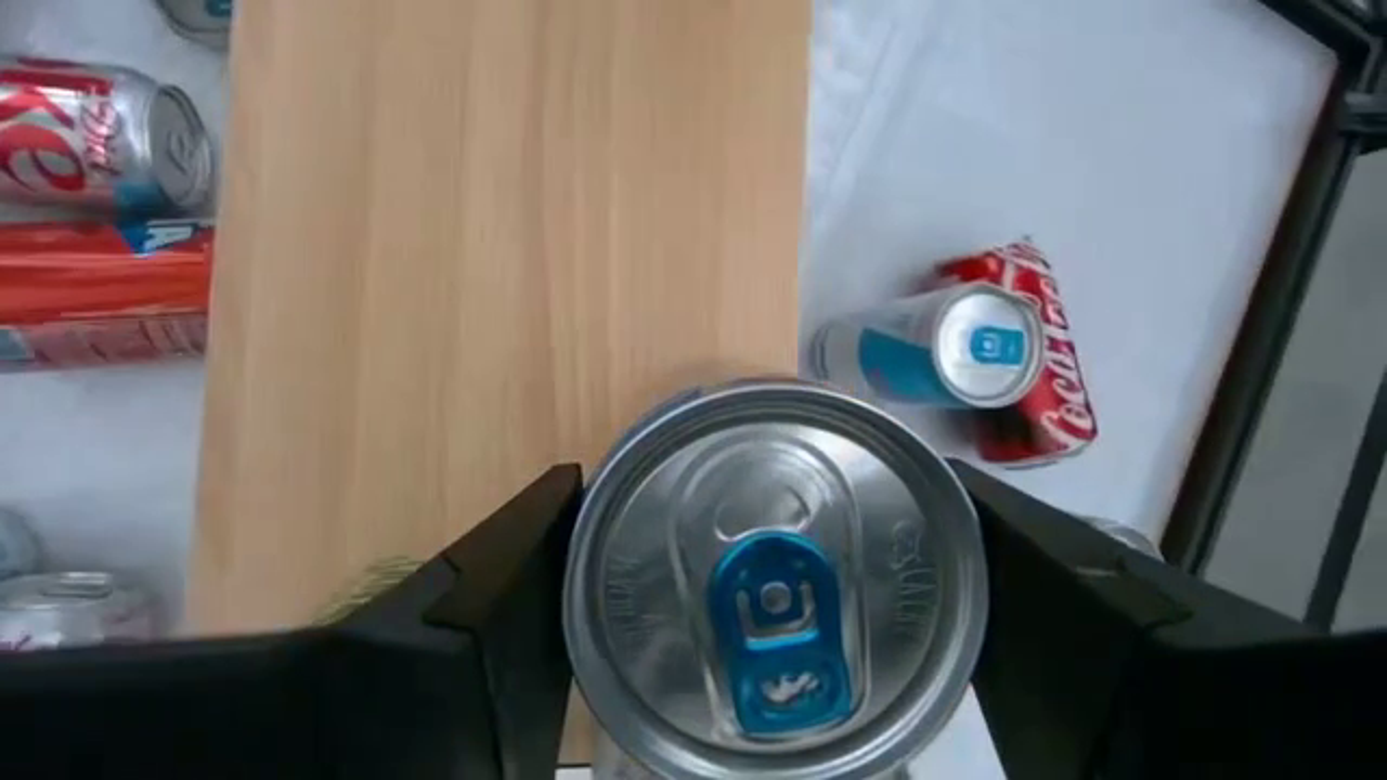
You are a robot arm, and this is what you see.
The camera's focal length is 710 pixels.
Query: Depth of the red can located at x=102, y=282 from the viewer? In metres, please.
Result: Close to 0.289 metres.
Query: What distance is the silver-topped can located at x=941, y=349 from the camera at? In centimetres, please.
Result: Close to 28.6 centimetres.
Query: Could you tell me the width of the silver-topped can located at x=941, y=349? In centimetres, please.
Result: It's about 4.8 centimetres across.
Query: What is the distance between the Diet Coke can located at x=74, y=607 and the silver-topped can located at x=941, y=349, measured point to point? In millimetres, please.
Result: Around 376 millimetres, point to point.
